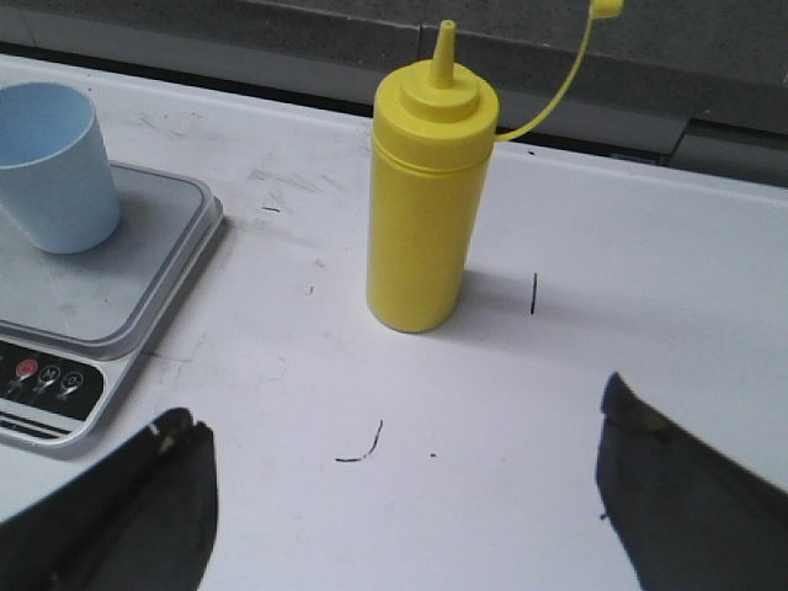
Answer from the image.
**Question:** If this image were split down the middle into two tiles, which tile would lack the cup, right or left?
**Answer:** Right

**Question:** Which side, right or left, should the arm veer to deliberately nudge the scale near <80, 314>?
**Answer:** Left

